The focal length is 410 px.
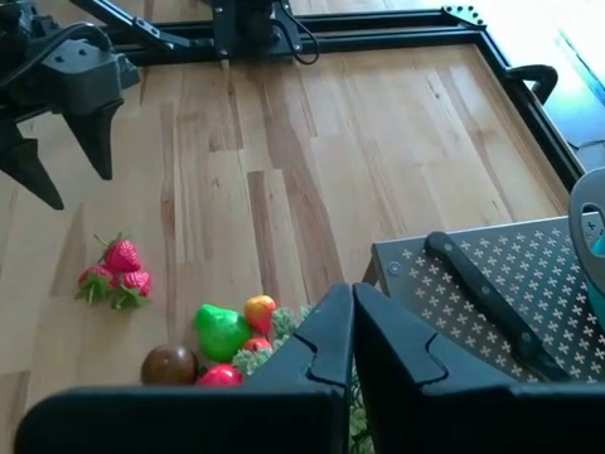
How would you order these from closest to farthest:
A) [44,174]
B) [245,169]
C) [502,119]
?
[44,174] < [245,169] < [502,119]

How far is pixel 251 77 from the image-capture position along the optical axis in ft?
1.973

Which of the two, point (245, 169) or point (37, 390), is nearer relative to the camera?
point (37, 390)

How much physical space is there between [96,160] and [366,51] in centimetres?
44.8

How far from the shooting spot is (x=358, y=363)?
9.2 cm

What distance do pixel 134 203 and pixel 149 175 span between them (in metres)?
0.043

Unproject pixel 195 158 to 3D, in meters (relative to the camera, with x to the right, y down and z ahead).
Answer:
(-0.134, -0.087, 0.519)

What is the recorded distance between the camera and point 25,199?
0.477 m

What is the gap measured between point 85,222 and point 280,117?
0.904ft

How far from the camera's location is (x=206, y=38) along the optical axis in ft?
2.089

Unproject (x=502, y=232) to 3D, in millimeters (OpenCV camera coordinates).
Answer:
(159, 4, 318)

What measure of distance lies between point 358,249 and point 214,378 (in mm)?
204

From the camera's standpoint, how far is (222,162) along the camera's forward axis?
0.517 meters

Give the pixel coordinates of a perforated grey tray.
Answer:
(537, 284)

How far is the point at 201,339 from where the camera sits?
39.2cm

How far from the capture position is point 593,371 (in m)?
0.265

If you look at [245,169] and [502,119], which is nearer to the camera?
[245,169]

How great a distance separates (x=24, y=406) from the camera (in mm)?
363

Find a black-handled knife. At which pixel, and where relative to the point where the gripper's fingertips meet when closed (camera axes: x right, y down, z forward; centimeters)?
(489,300), offset (11.5, 3.3, 16.8)
